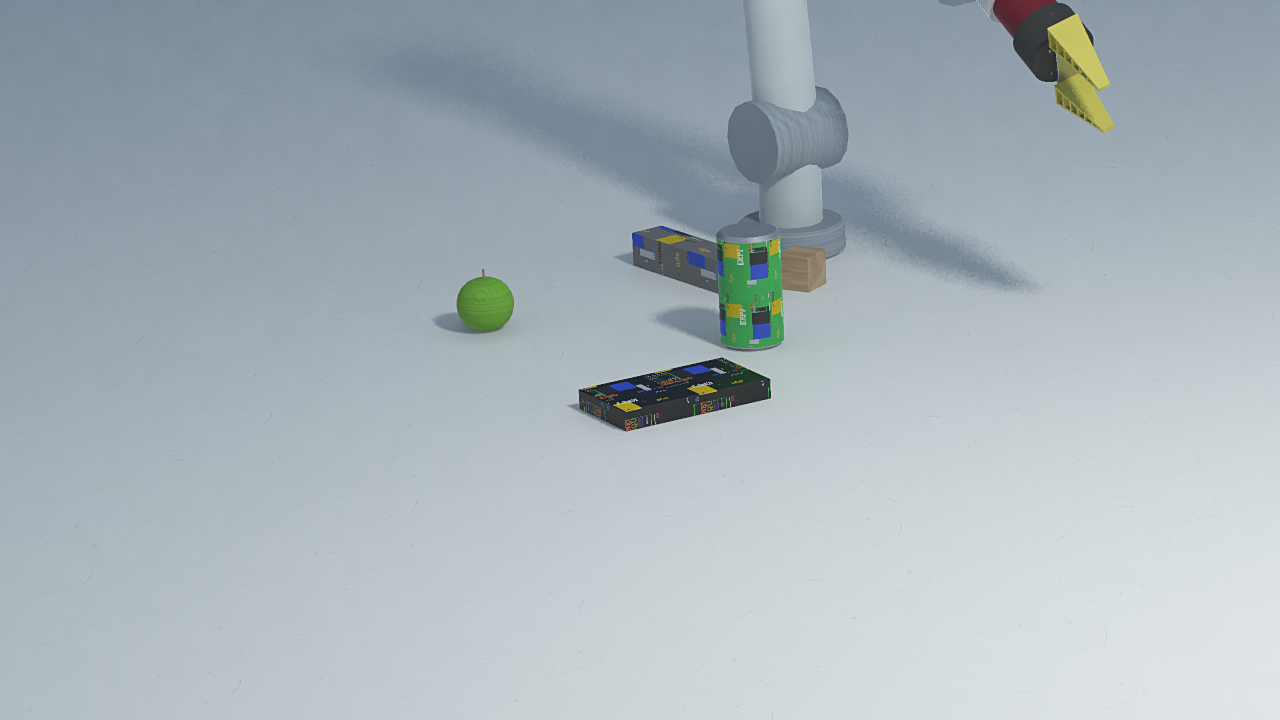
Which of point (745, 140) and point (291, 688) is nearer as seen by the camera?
point (291, 688)

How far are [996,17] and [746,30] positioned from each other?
0.39m

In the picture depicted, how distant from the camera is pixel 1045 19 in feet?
15.26

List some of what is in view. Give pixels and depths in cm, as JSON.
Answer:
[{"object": "can", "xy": [750, 286], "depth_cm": 472.1}, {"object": "block", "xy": [803, 268], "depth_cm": 493.3}]

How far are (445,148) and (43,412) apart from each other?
1.05 metres

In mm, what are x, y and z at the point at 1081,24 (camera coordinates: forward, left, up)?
(4615, -442, 336)

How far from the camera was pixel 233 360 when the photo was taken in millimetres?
4801

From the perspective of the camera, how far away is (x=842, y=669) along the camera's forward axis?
12.720 ft

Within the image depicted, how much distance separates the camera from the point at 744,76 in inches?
231.14

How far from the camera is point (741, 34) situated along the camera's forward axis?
6.09 metres

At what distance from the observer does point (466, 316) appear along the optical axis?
4838mm

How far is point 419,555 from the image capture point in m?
4.20

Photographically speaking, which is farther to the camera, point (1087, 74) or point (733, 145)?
point (733, 145)

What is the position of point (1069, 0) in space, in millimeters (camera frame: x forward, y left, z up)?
(6191, -577, 483)

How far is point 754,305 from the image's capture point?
472.7 centimetres

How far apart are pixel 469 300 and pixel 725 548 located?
0.74m

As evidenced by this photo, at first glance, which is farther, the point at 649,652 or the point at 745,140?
the point at 745,140

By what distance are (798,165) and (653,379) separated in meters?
0.51
